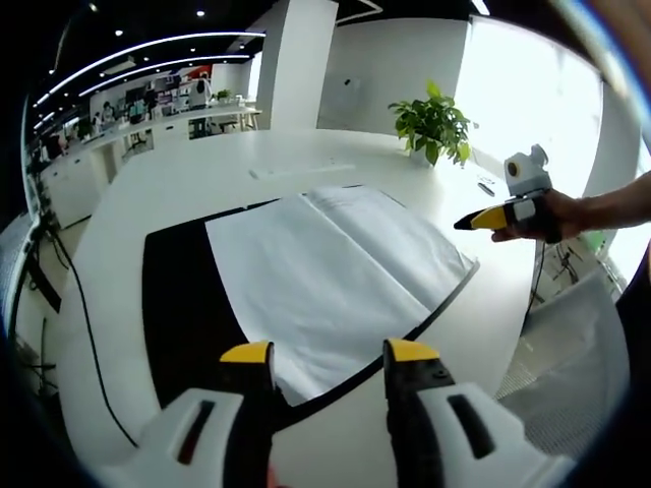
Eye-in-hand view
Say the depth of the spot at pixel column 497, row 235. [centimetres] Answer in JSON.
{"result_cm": 23.2}
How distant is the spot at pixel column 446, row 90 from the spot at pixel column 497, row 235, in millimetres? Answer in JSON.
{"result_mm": 2642}
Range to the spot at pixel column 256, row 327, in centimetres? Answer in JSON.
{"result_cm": 19.1}
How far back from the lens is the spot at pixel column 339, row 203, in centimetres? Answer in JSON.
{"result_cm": 38.0}
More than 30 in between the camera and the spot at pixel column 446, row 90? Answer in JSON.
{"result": true}
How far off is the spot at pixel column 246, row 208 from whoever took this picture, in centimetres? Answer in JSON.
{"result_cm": 35.3}
